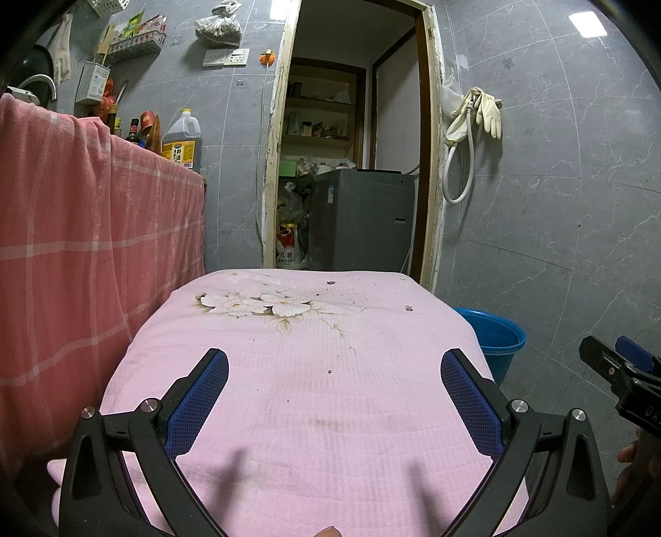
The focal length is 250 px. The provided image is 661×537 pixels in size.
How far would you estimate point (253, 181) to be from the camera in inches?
31.31

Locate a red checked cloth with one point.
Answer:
(83,248)

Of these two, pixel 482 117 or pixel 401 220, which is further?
pixel 401 220

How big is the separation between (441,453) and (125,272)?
1.315 ft

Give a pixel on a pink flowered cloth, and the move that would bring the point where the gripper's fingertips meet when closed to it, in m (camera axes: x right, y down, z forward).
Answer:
(323, 371), offset (-0.007, 0.047, 0.081)

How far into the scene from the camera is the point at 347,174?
4.013 ft

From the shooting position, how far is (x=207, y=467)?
0.108 metres

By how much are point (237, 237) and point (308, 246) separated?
3.117ft

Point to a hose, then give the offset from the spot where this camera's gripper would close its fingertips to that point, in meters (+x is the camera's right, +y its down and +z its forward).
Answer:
[471,146], offset (0.566, -0.572, 0.681)

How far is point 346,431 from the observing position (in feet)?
0.495

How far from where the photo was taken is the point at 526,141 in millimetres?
613

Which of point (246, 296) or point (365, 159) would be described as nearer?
point (246, 296)

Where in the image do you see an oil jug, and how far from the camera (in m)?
(183,142), 0.610 m

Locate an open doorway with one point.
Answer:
[352,165]

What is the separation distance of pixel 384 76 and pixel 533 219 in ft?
5.810

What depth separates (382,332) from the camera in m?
0.283

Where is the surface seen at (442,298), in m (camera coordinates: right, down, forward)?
(0.532, 0.096, 1.133)

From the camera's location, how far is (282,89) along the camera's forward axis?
725 mm

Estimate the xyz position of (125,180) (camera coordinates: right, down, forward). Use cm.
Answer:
(-26.7, -12.6, 22.8)

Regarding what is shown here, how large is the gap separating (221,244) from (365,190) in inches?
31.79

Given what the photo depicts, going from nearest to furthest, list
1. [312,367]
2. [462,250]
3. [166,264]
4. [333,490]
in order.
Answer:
[333,490] → [312,367] → [166,264] → [462,250]

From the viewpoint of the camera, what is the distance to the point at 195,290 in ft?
1.245
